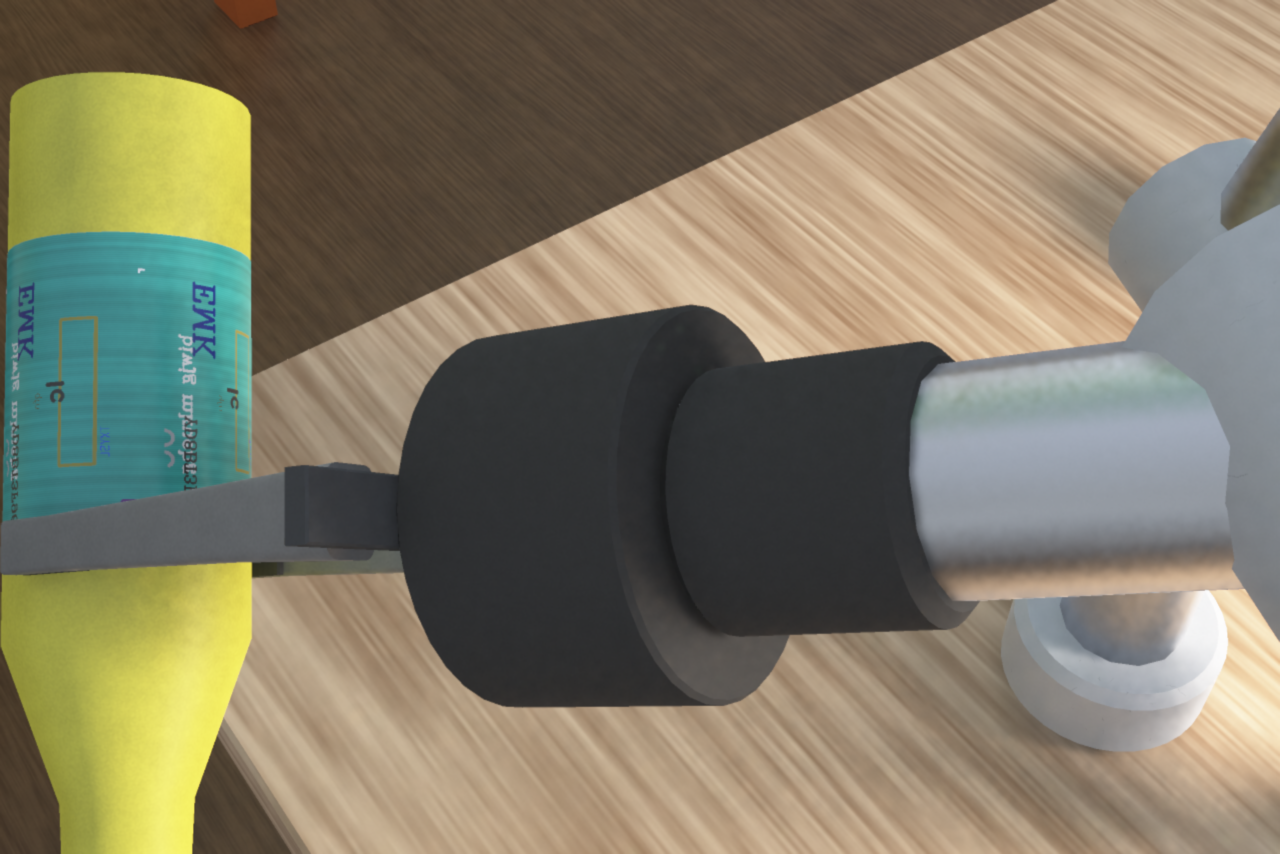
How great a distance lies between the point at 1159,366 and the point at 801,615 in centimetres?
7.7

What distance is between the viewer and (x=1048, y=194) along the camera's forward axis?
77.8 cm

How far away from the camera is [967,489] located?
0.270 m

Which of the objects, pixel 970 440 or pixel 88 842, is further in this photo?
pixel 88 842

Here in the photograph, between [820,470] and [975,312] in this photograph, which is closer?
[820,470]

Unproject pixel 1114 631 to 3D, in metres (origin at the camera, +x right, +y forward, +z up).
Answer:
(0.161, 0.544, -0.069)

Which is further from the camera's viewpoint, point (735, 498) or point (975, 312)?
point (975, 312)

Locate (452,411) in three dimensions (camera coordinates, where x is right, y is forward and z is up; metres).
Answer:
(-0.036, 0.312, 0.003)

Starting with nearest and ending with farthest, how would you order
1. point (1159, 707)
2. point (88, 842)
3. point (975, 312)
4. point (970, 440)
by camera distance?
1. point (970, 440)
2. point (88, 842)
3. point (1159, 707)
4. point (975, 312)

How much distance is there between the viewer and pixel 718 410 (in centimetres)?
29.6

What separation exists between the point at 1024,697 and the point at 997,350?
18.5cm

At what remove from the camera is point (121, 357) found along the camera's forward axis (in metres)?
0.384

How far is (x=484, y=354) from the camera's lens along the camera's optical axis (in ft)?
1.059

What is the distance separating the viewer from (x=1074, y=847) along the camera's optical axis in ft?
1.794

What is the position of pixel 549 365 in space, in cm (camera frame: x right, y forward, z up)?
(-1.7, 30.7, 1.2)

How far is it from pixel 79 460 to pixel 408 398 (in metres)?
0.307

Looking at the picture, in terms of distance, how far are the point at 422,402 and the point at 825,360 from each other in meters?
0.081

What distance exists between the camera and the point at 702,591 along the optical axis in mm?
297

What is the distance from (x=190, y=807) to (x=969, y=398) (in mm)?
230

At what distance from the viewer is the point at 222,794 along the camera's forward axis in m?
1.381

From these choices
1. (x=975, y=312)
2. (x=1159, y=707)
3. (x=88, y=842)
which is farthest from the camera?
(x=975, y=312)

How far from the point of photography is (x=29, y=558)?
367 mm
